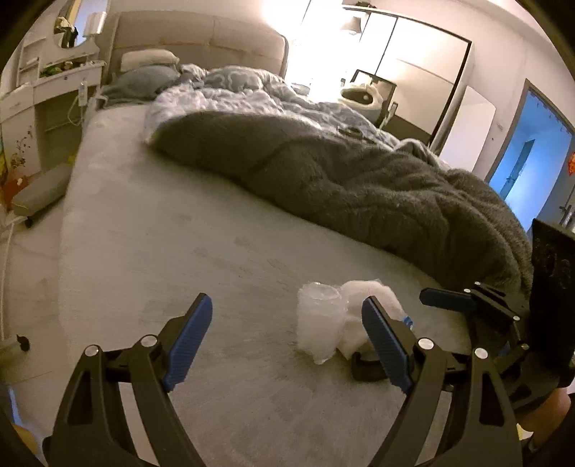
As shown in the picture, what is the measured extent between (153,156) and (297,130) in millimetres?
266

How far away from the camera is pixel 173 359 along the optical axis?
65mm

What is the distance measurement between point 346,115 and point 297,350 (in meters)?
1.194

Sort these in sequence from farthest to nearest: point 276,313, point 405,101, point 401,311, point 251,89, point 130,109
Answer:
point 405,101
point 251,89
point 130,109
point 276,313
point 401,311

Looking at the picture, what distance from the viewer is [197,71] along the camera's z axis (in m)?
0.923

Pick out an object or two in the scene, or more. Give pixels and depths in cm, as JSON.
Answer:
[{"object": "grey bed", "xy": [187, 244], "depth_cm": 22.2}]

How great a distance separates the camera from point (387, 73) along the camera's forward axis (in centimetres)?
146.5

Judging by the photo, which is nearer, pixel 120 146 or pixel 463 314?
pixel 463 314

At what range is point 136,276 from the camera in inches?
6.88

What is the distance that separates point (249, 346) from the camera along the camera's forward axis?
16.1cm

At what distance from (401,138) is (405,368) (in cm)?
208.2

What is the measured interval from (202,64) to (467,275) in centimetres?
173.1

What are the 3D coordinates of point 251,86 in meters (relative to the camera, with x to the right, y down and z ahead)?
(-0.209, -0.910, 1.090)

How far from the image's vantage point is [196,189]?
0.297m

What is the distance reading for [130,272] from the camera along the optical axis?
176 millimetres

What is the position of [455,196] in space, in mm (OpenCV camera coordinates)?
(278, -69, 280)

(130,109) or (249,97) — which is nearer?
(130,109)

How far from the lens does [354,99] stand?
150.6 centimetres
